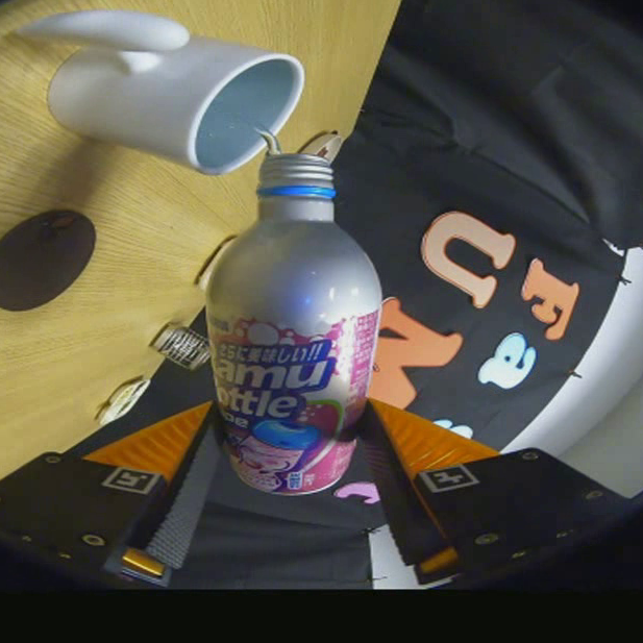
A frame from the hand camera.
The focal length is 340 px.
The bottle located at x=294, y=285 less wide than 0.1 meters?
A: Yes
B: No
A

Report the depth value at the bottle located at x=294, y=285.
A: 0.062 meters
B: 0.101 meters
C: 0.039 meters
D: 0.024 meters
B

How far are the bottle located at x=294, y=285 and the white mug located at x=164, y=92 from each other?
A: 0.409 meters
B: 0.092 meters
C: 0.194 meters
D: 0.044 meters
B

